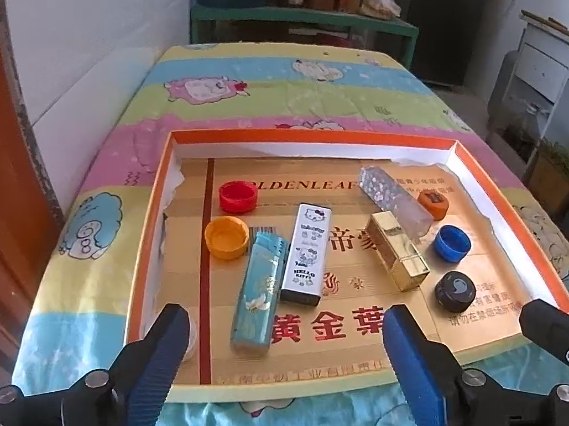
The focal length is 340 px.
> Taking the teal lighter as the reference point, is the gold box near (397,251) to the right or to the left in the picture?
right
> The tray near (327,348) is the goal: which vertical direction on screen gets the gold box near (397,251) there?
down
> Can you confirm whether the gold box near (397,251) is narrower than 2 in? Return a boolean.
true
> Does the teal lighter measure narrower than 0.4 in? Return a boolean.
false
